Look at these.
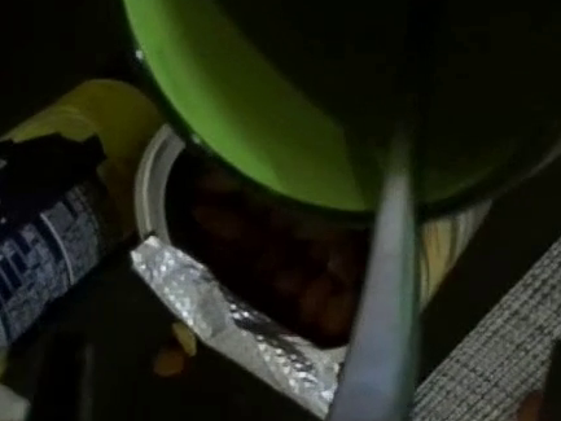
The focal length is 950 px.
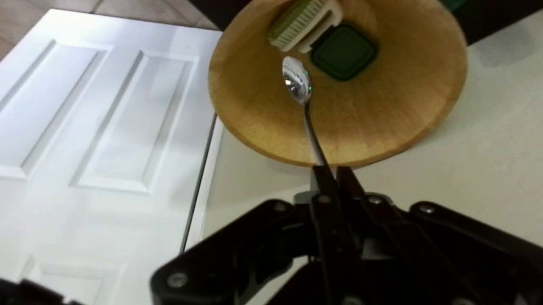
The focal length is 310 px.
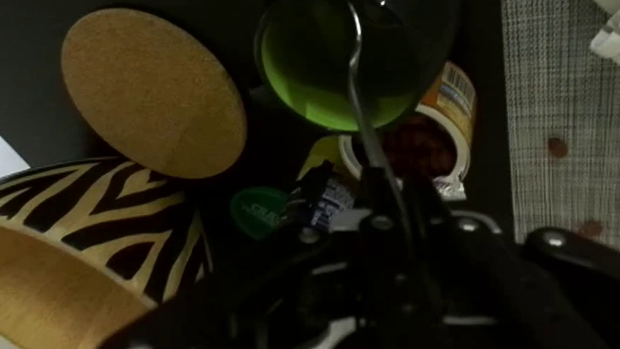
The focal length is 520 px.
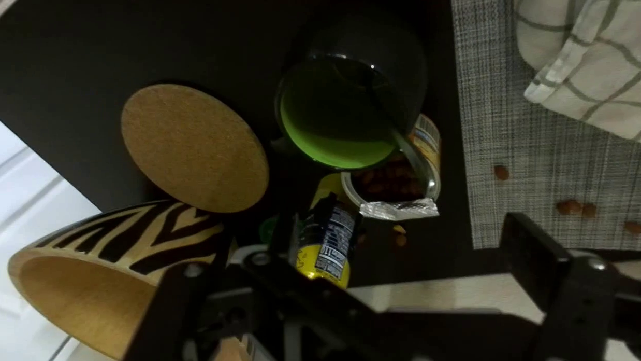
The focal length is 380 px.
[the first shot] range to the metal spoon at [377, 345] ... 15.9 cm
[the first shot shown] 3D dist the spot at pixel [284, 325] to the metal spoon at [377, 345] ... 13.0 cm
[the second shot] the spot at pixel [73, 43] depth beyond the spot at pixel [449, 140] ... 77.5 cm
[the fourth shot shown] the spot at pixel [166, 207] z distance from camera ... 49.9 cm
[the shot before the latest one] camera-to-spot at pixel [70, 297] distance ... 62.5 cm
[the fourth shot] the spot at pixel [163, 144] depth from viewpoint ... 46.7 cm
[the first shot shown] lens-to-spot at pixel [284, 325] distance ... 28.7 cm
